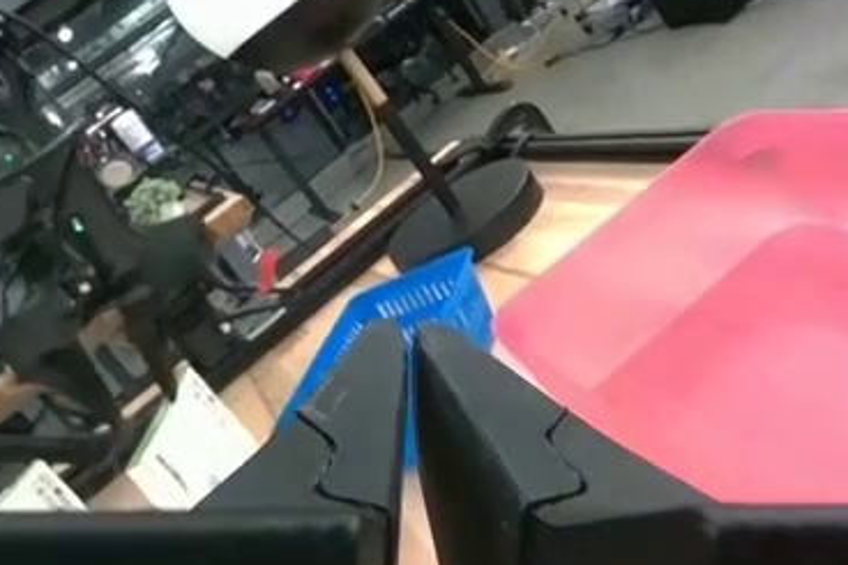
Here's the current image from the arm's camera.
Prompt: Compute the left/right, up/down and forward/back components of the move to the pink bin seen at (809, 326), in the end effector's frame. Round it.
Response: It's 20 cm to the right, 11 cm down and 21 cm forward in the gripper's frame.

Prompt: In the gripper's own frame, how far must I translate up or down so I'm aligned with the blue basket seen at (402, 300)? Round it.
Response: The gripper should go 18 cm down.

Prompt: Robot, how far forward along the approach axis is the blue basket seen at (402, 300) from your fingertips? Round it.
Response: Still 40 cm.

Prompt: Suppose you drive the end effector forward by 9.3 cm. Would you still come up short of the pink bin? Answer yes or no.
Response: yes

